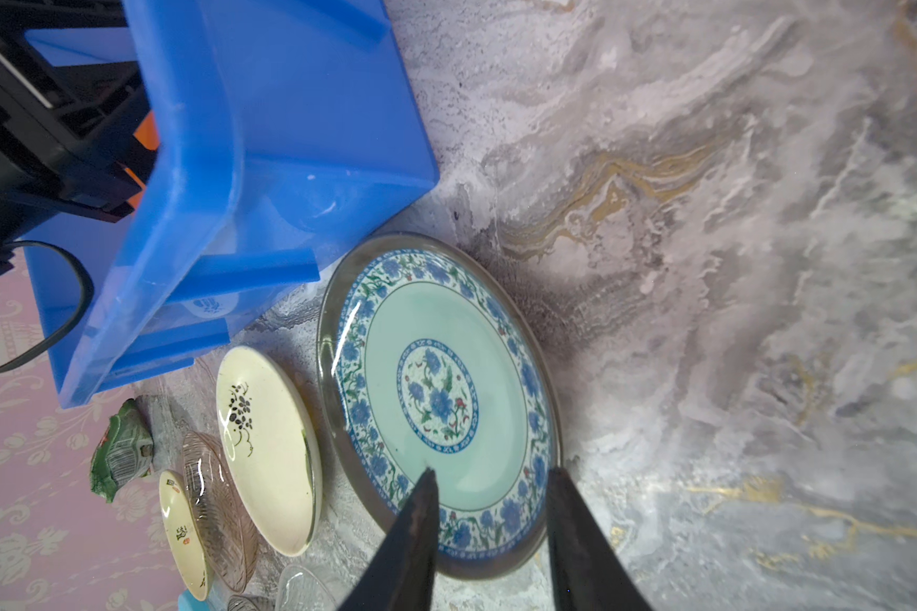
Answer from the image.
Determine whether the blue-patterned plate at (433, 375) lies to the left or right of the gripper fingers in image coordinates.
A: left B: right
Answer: A
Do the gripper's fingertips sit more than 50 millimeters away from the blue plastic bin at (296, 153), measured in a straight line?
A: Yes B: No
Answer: A
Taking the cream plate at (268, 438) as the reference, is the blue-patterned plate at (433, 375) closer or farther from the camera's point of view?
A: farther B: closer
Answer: B
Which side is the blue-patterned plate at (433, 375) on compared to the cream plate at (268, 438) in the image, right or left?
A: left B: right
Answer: B
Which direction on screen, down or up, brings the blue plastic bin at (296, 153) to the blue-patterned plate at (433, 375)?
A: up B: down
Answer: B
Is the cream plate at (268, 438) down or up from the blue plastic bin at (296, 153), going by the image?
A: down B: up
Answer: A
